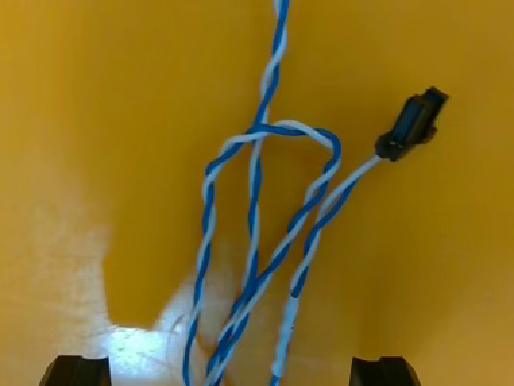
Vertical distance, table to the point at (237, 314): 0 millimeters
